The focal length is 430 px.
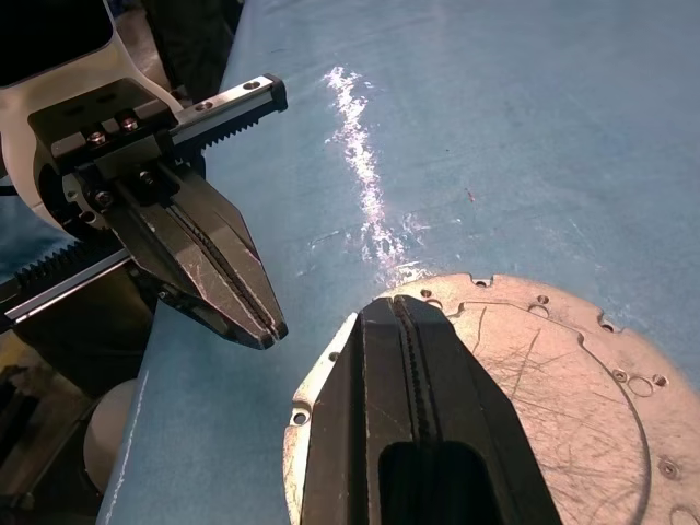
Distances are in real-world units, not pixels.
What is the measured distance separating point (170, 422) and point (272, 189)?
0.482ft

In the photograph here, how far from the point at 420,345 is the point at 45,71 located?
0.450ft

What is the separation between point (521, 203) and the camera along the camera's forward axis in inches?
8.38

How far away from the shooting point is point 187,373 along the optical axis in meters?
0.186

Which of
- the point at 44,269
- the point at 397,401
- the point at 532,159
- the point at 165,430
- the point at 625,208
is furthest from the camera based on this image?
the point at 532,159

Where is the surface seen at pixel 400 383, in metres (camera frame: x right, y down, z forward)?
(0.009, 0.019, 0.069)

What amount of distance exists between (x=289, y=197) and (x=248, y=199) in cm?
2.7

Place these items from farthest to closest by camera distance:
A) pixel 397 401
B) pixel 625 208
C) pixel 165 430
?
pixel 625 208, pixel 165 430, pixel 397 401

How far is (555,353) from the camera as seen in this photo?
4.57 inches

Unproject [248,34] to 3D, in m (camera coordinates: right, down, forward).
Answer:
(-0.106, -0.254, 0.474)

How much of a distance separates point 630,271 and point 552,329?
8.0 cm

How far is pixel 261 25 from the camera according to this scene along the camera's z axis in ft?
1.589

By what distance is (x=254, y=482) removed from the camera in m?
0.149

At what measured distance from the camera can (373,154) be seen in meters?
0.270

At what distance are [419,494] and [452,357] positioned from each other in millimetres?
22

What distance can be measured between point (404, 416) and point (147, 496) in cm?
13.5

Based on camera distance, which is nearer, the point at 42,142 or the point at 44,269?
the point at 42,142

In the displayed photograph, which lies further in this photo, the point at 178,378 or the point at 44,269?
the point at 178,378

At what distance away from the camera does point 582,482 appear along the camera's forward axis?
0.305 ft

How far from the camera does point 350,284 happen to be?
0.202 m

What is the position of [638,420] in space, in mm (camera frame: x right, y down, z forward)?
(71, 38, 104)

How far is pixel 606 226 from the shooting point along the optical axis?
19.2 centimetres
